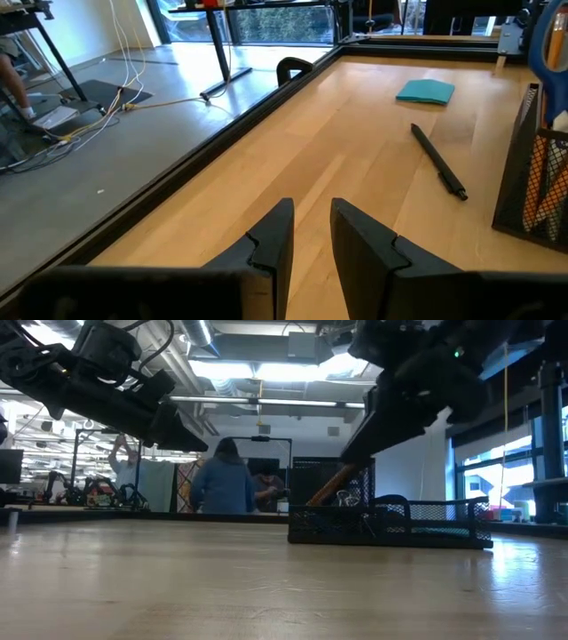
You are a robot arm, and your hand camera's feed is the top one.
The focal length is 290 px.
> distance from camera to the black pen at x=436, y=160? In meters, please.
0.322 m
> how far left or right do the fingers have to go to be in line with the black pen at x=436, y=160
In meters, please.
0.159 m right
